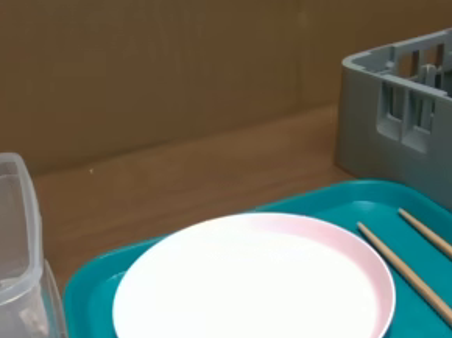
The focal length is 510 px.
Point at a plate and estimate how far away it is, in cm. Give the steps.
Location: (256, 302)
Opposite edges: (114, 309), (393, 309)
Size in the image = 393 − 114 = 279 px
Real size ≈ 18.3 cm
Depth = focal length × real size ÷ size in the image = 510 × 18.3 ÷ 279 = 33.5 cm
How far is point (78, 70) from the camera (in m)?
0.551
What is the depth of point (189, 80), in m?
0.592
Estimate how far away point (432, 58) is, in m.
0.530
